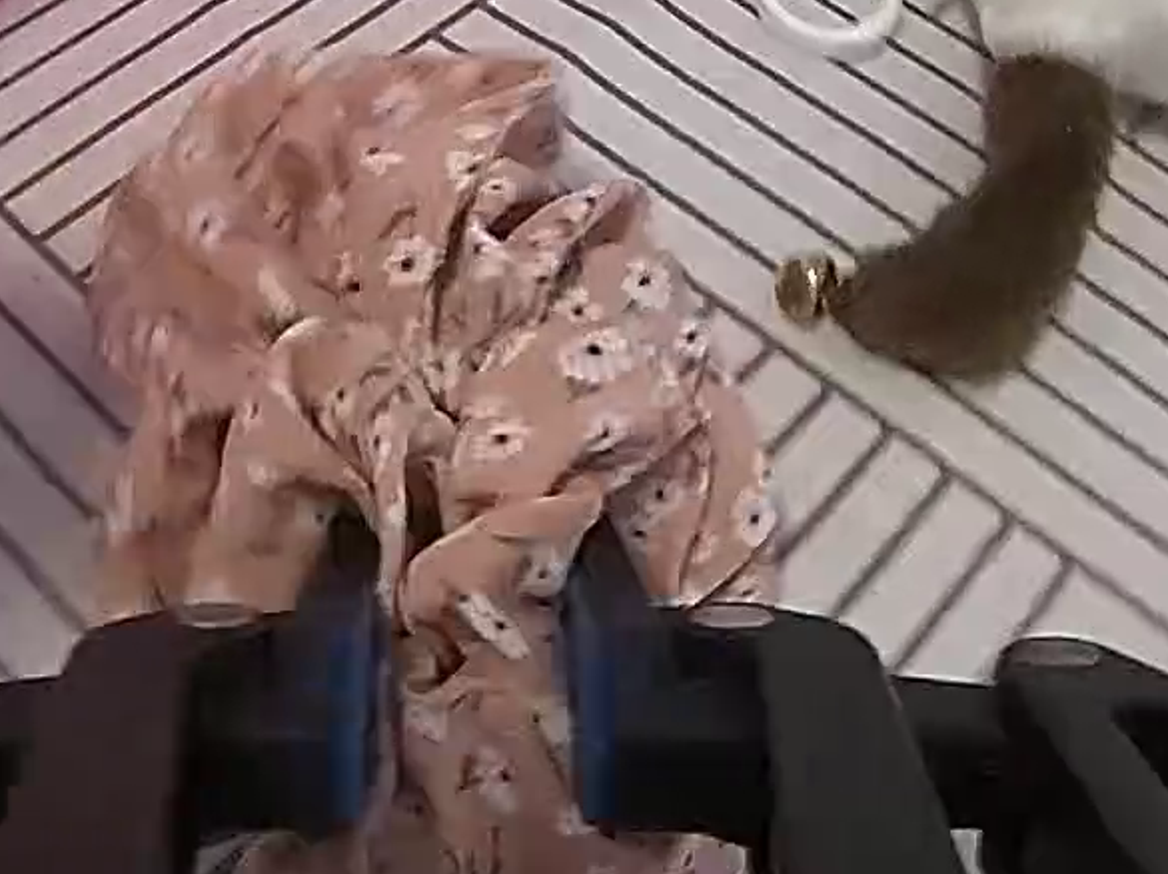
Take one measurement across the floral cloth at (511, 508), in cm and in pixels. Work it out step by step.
Actual size ≈ 6.8 cm
Edges: (107, 531), (765, 494)
Apparent size = √((765 - 107)² + (531 - 494)²) = 659 px
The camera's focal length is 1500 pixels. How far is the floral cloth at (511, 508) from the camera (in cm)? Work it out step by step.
Distance = focal length · actual size / apparent size = 1500 · 6.8 / 659 = 15.5 cm
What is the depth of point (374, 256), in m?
0.155
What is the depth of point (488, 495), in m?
0.130
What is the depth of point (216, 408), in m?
0.149
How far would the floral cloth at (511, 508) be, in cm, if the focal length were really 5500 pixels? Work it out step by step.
Distance = focal length · actual size / apparent size = 5500 · 6.8 / 659 = 56.8 cm
